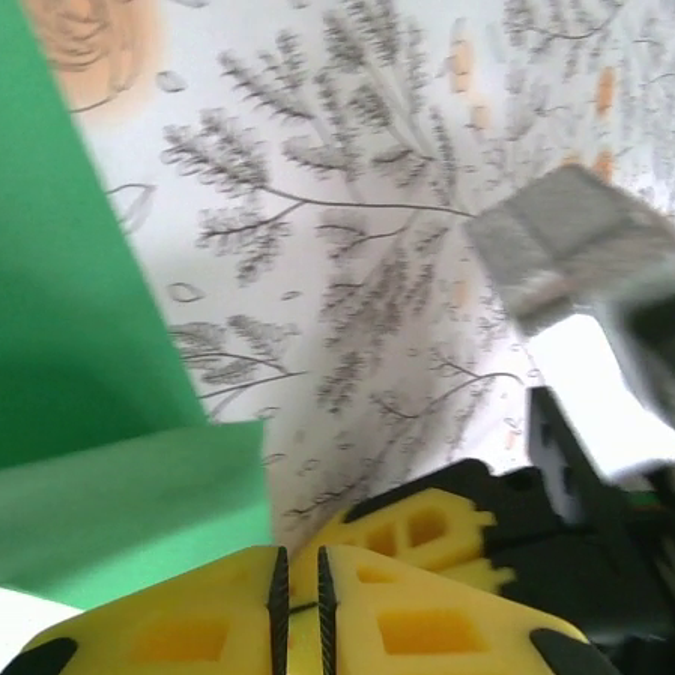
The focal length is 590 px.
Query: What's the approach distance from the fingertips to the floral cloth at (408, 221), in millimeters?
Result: Around 93 millimeters to go.
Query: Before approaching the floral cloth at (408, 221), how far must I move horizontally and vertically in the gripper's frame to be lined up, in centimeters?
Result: Shift 3.0 centimeters right and 3.4 centimeters up.
